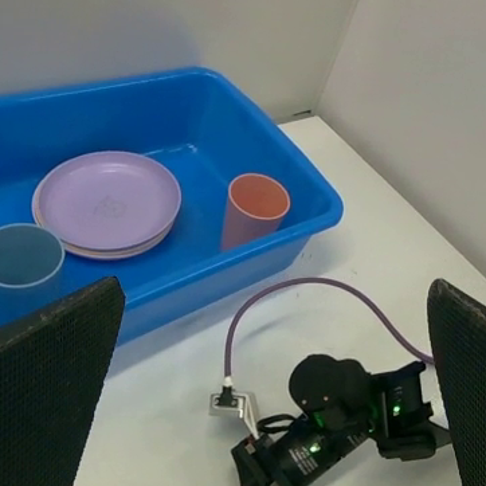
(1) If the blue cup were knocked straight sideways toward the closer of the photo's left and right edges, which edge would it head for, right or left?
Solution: Left.
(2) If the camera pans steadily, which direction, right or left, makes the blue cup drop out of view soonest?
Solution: Right.
